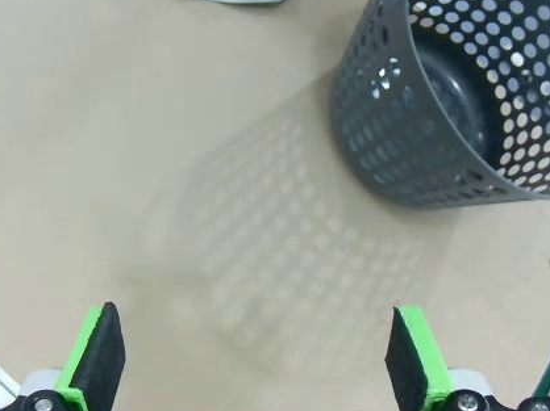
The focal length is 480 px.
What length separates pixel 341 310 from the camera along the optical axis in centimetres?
43.7

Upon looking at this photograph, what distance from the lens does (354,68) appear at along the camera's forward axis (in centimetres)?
37.5

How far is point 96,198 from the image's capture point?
40.2 centimetres

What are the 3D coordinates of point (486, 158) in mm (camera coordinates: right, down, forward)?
(234, -50, 492)

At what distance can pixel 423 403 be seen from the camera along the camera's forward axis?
9.4cm

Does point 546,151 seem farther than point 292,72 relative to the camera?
No

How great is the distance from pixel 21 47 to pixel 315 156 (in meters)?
0.312

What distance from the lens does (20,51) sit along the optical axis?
1.331 ft

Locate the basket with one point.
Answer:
(467, 121)

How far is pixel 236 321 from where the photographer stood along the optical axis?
413 millimetres

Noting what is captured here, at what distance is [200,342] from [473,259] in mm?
294

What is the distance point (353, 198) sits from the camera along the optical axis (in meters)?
0.459

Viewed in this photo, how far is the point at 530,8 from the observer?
38.1 cm

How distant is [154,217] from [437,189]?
240mm

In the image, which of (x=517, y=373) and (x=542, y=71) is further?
(x=517, y=373)

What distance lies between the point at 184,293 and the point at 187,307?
0.51 inches

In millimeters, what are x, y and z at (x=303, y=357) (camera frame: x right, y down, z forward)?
(26, 140, 421)

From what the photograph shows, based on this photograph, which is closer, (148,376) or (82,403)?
(82,403)
